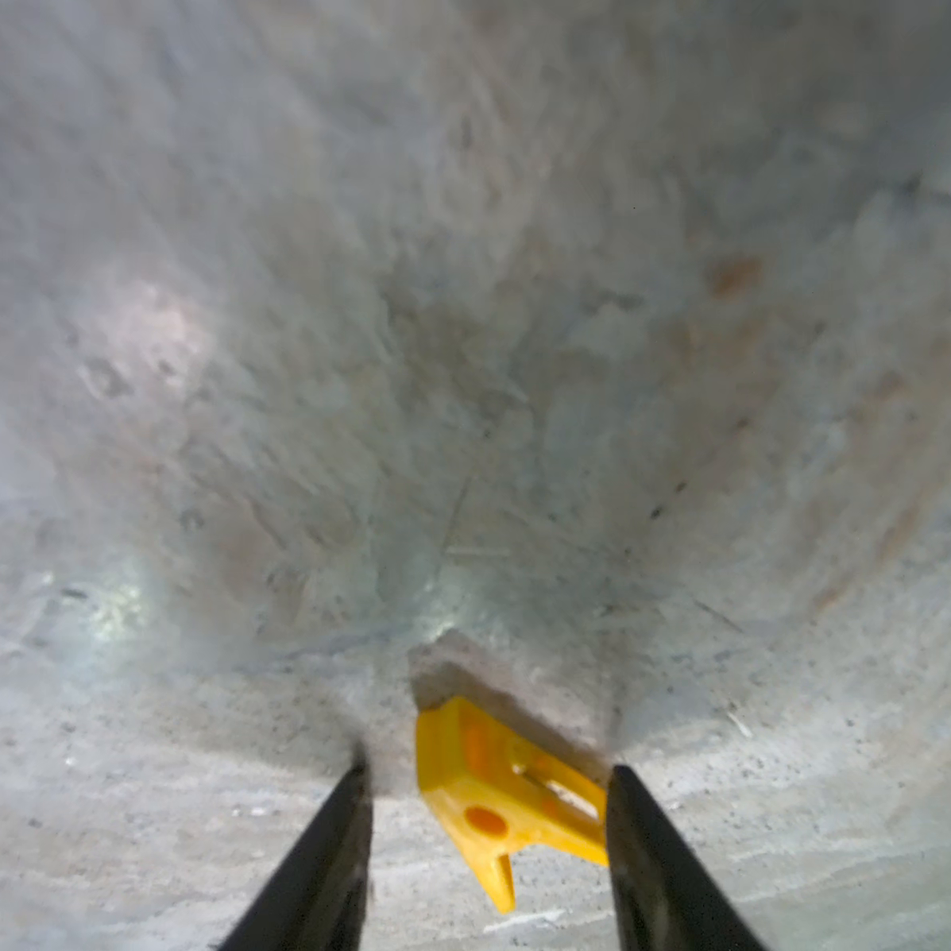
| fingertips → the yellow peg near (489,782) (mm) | 16 |
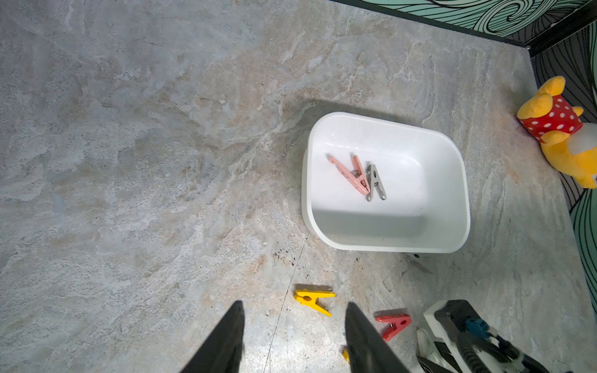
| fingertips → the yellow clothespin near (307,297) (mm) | 207 |
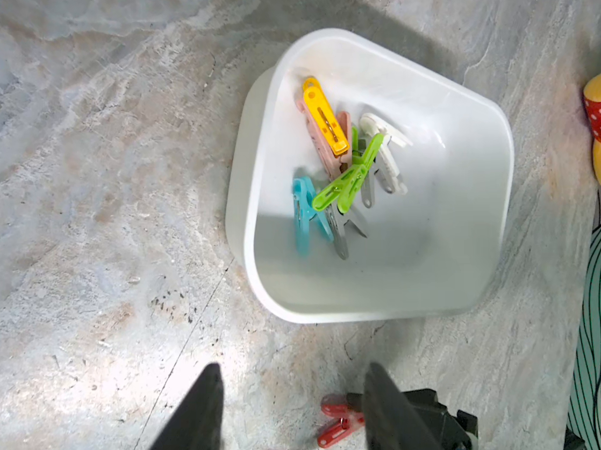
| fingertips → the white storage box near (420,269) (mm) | 291 |
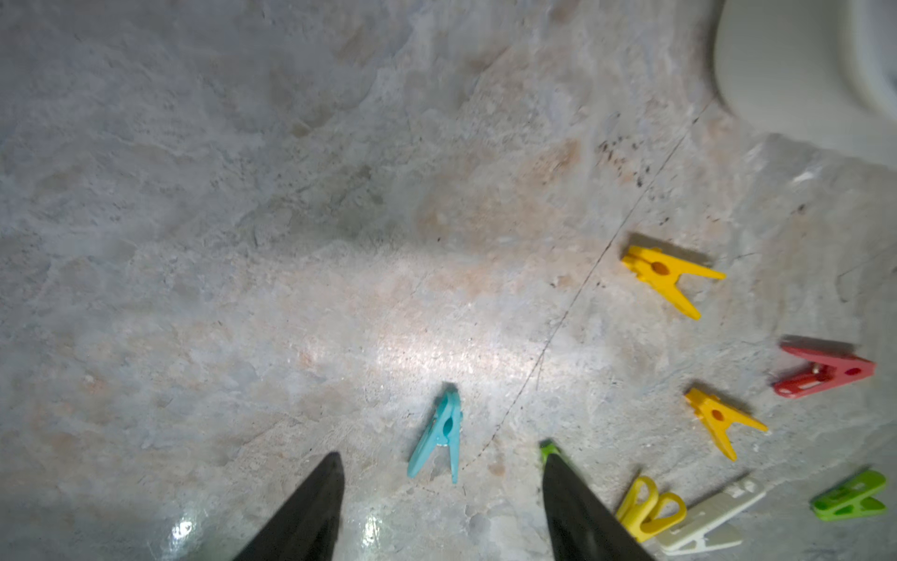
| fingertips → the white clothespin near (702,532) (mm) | 242 |
